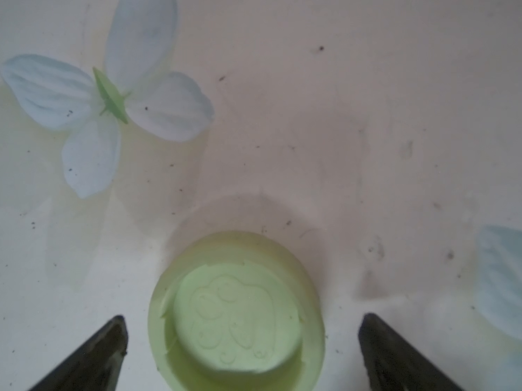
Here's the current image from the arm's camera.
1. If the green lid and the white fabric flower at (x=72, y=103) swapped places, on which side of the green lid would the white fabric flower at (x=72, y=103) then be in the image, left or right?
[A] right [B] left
[A]
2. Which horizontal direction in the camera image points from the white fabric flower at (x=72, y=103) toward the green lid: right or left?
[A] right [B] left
[A]
